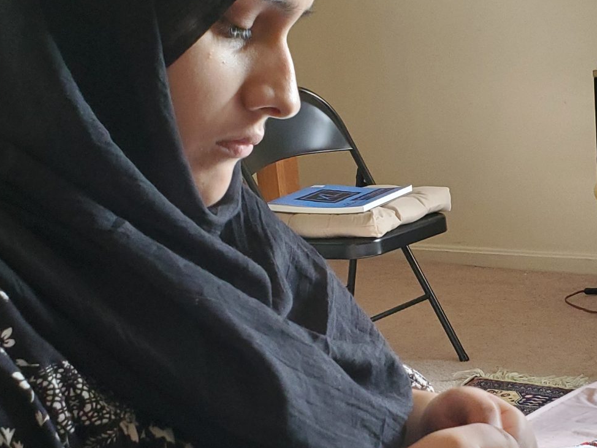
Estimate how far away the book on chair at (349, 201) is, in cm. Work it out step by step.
Endpoints: (269, 203), (411, 188)
Physical size: about 37.8 cm
Size in the image = sqrt((411 - 269)^2 + (203 - 188)^2) = 143 px
Focal length: about 1120 px
Depth = focal length * physical size / size in the image = 1120 * 37.8 / 143 = 296.1 cm
